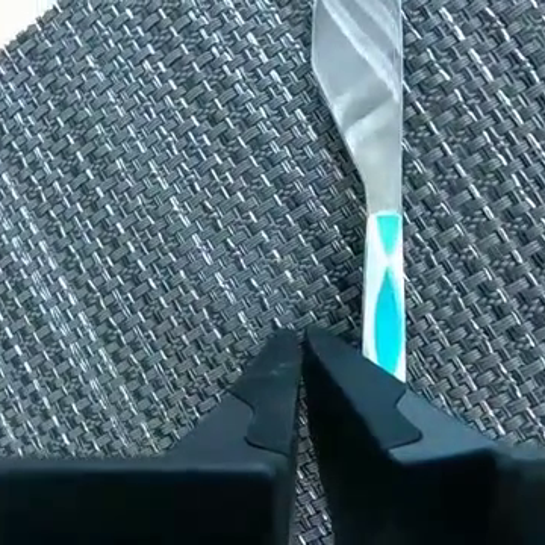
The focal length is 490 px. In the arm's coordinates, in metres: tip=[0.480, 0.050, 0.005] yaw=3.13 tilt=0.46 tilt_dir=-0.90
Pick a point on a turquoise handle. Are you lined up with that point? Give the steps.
Turquoise handle: pixel (388, 280)
Where the gripper would land: (314, 355)
Offset right in the picture ≈ 0.016 m
Offset up in the picture ≈ 0.016 m
Picture right, in the arm's axes = (cos(yaw), sin(yaw)) = (cos(3.13), sin(3.13)) = (-1.000, 0.012)
Picture up, in the arm's axes = (-sin(yaw), cos(yaw)) = (-0.012, -1.000)
Move = offset right · picture right + offset up · picture up = 0.016 · (-1.000, 0.012) + 0.016 · (-0.012, -1.000) = (-0.016, -0.016) m
Target = tip + move = (0.480, 0.050) + (-0.016, -0.016) = (0.464, 0.034) m
Distance to move = √((-0.016)² + (-0.016)²) = 0.023 m
Lined up (within 0.02 m)? 0.023 ≥ 0.02, so no
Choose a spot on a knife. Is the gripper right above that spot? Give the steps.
Knife: pixel (361, 91)
Where the gripper would land: (314, 355)
Offset right in the picture ≈ 0.010 m
Offset up in the picture ≈ 0.056 m
Picture right, in the arm's axes = (cos(yaw), sin(yaw)) = (cos(3.13), sin(3.13)) = (-1.000, 0.012)
Picture up, in the arm's axes = (-sin(yaw), cos(yaw)) = (-0.012, -1.000)
Move = offset right · picture right + offset up · picture up = 0.010 · (-1.000, 0.012) + 0.056 · (-0.012, -1.000) = (-0.011, -0.056) m
Target = tip + move = (0.480, 0.050) + (-0.011, -0.056) = (0.469, -0.006) m
Distance to move = √((-0.011)² + (-0.056)²) = 0.057 m
Lined up (within 0.02 m)? 0.057 ≥ 0.02, so no
